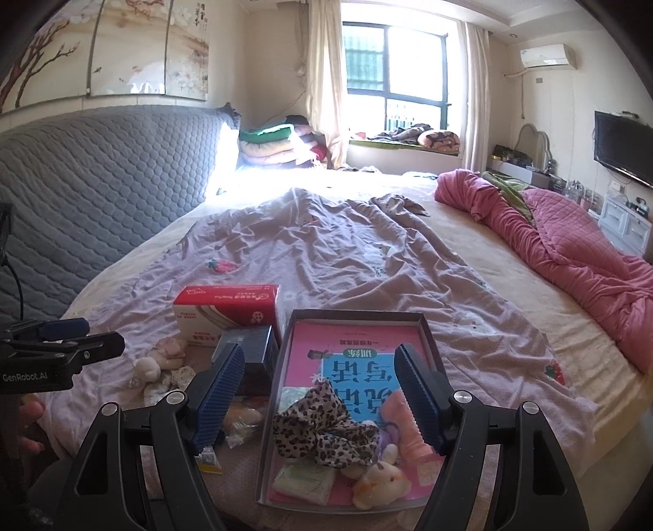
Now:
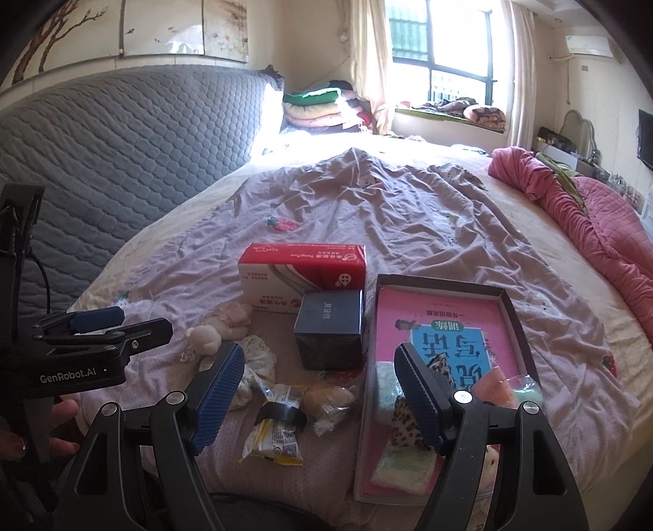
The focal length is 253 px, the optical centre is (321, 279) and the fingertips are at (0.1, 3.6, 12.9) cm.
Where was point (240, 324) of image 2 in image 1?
[175, 356]
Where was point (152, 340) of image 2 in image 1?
[102, 351]
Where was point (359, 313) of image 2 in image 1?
[265, 345]
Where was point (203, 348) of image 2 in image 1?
[145, 376]
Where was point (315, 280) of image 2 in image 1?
[234, 318]
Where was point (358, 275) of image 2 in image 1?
[269, 312]
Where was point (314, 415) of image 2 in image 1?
[228, 431]
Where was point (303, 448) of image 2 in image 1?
[221, 458]
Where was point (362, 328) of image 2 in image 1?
[266, 358]
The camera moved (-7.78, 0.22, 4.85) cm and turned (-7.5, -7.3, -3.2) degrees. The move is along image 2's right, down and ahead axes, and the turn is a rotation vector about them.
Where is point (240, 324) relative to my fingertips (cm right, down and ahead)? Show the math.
Match in image 1: (175, 356)
Lens distortion: too large to triangulate
Depth ≈ 32.3 cm
Right of the camera ≈ -10.9 cm
Down from the camera ≈ 5.9 cm
From the fingertips = (right, down, depth) − fingertips = (-10.9, 5.9, 32.3) − (0.1, 3.6, 12.9) = (-11.0, 2.3, 19.4) cm
Would the fingertips close on that exact spot? no
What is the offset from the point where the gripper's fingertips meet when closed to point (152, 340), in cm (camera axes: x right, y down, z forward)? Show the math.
Match in image 1: (102, 351)
Lens distortion: too large to triangulate
Depth ≈ 13.4 cm
Right of the camera ≈ -11.0 cm
Down from the camera ≈ 3.9 cm
From the fingertips = (right, down, depth) − fingertips = (-11.0, 3.9, 13.4) − (0.1, 3.6, 12.9) = (-11.1, 0.3, 0.5) cm
Would the fingertips close on that exact spot? no
